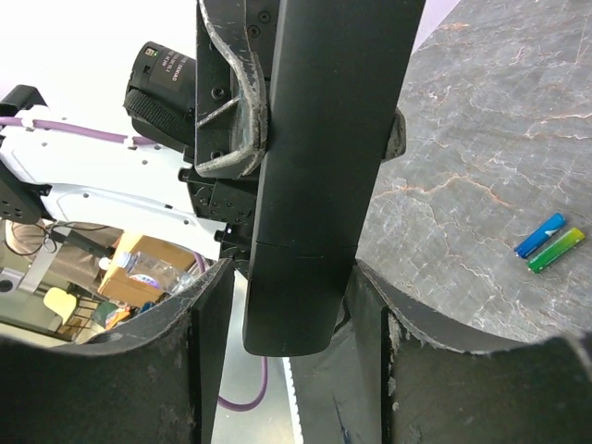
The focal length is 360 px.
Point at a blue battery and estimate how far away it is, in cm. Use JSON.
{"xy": [543, 233], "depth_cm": 27.9}
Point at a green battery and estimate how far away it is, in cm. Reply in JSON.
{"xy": [574, 236], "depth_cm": 26.1}
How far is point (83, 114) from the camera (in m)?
0.34
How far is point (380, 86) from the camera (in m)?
0.10
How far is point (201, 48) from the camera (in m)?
0.17
